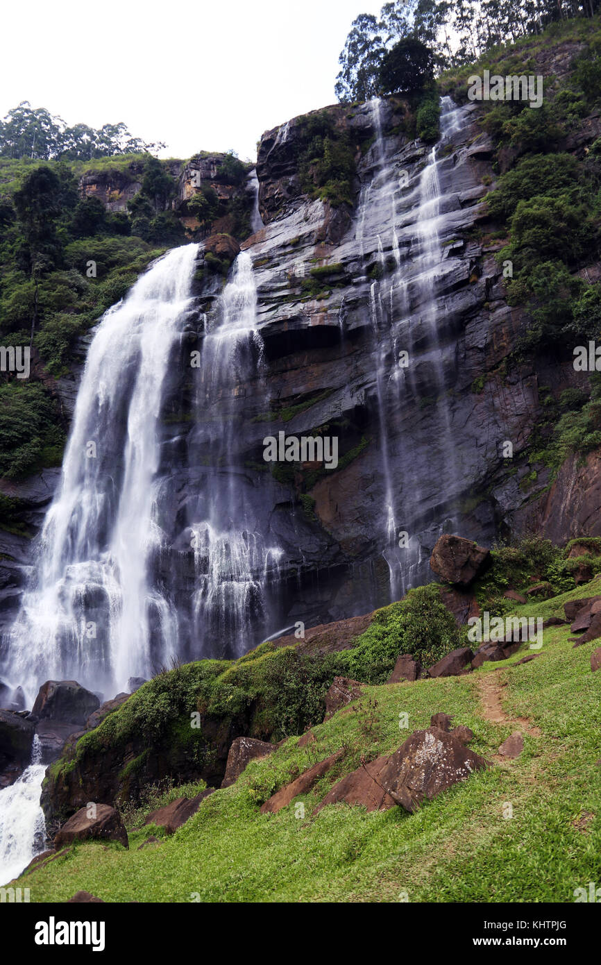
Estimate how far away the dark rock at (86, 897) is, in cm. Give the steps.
Endpoints: (67, 899), (102, 899)
Physical size ≈ 32.7 cm
Apparent size = 102 − 67 = 35 px
Focal length ≈ 570 px
Depth = focal length × physical size ÷ apparent size = 570 × 32.7 ÷ 35 = 532.5 cm
